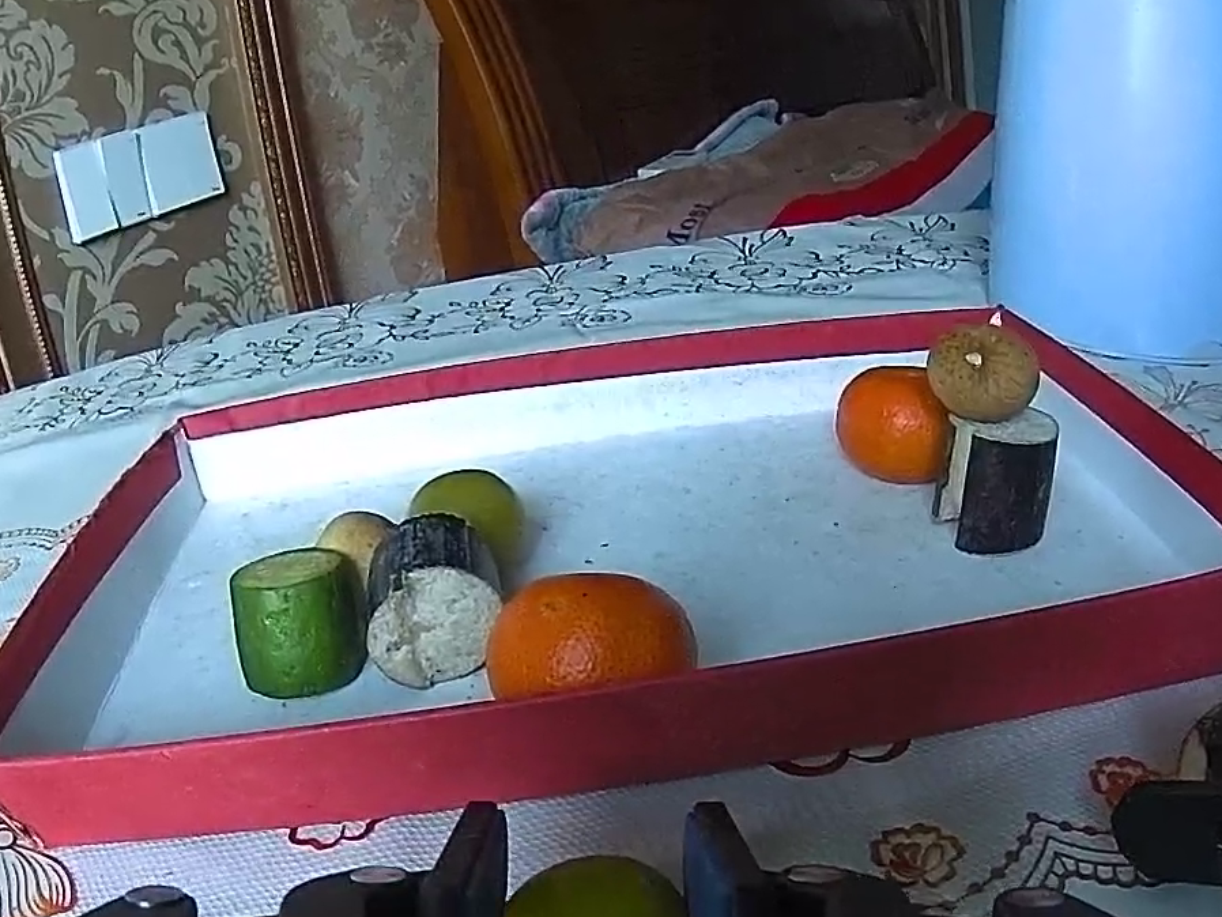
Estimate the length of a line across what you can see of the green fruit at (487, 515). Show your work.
Real size ≈ 3.0 cm
Edge pixels: (429, 481), (522, 536)
Size in the image = √((522 − 429)² + (536 − 481)²) = 108 px
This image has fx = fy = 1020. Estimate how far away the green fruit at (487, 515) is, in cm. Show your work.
Depth = focal length × real size / size in the image = 1020 × 3.0 / 108 = 28.3 cm
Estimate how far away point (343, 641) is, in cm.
24.8
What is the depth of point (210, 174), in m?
0.89
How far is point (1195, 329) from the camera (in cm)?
38.5
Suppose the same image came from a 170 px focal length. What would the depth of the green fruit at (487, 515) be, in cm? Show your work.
Depth = focal length × real size / size in the image = 170 × 3.0 / 108 = 4.7 cm
